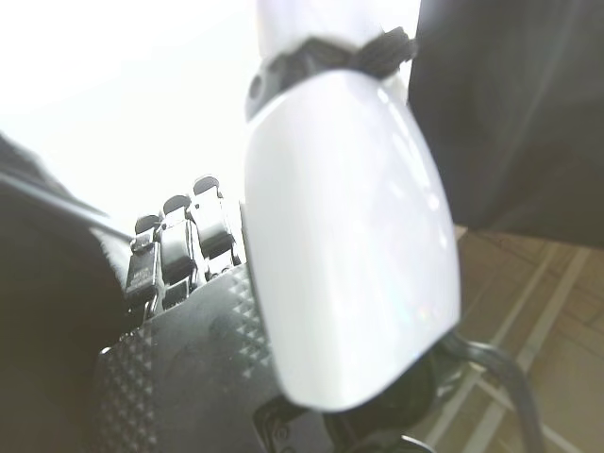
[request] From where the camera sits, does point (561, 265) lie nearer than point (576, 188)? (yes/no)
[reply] no
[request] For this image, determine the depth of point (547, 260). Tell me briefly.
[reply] That's 2.28 m.
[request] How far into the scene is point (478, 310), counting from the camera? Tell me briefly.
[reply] Depth: 2.25 m.
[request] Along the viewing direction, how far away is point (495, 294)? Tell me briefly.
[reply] The depth is 2.27 m.
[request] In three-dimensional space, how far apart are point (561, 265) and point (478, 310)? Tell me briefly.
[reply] They're about 0.68 m apart.
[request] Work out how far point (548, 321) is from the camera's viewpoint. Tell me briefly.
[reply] Somewhere near 2.04 m.
